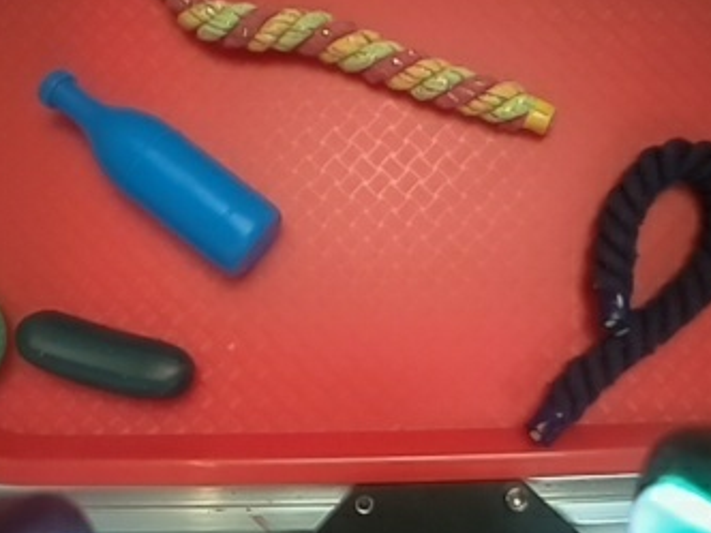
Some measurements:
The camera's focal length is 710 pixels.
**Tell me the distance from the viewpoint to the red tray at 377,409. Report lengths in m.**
0.289

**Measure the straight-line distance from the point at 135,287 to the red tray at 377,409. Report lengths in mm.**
112

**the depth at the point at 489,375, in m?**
0.289

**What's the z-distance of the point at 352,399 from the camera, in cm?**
28.9

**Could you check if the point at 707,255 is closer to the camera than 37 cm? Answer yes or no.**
Yes

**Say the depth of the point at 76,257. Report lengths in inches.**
11.7

